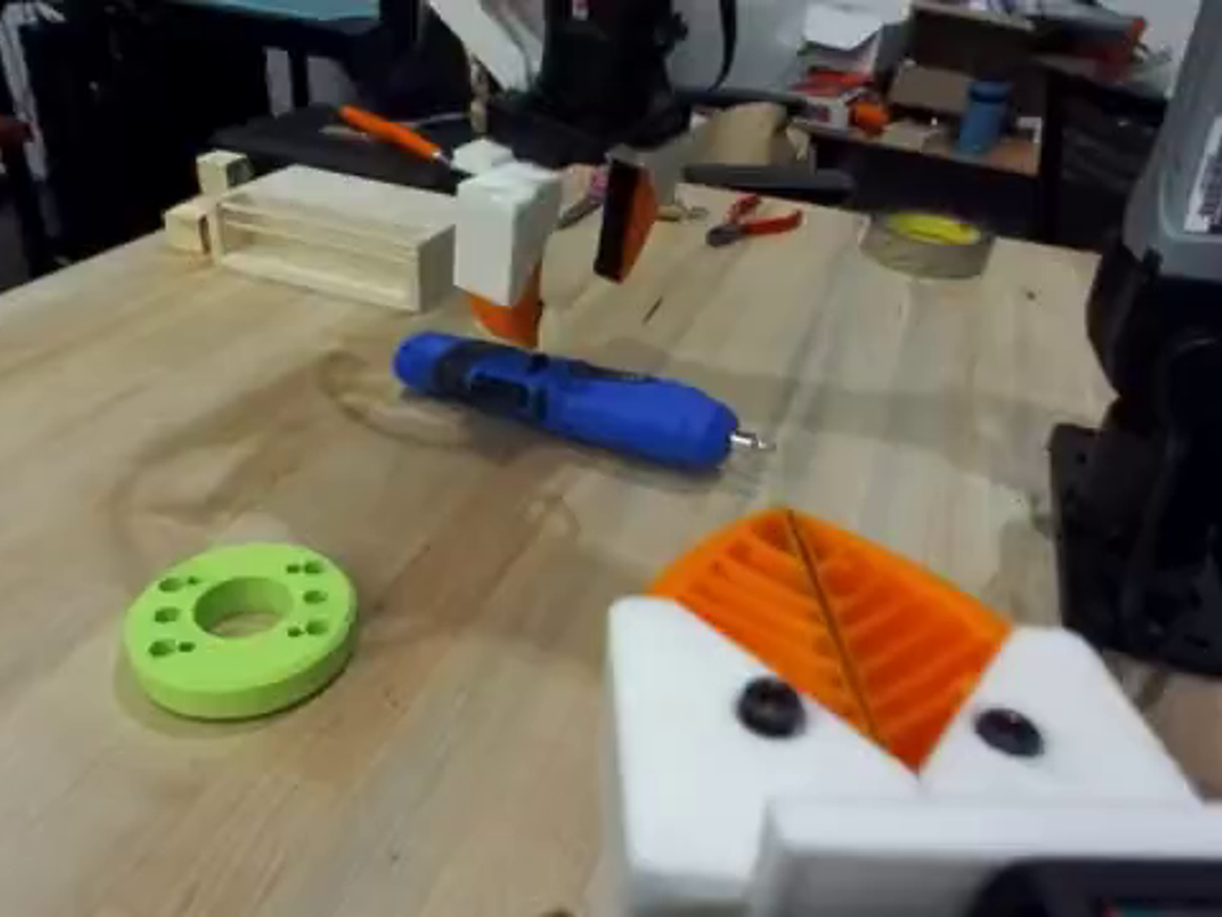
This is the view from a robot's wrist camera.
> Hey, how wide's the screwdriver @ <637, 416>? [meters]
0.043 m.
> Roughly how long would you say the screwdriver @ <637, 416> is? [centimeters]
22.7 cm.
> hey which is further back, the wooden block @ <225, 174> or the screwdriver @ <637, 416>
The wooden block.
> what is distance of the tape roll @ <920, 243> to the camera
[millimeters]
785 mm.
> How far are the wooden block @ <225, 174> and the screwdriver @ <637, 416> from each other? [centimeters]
46.3 cm.
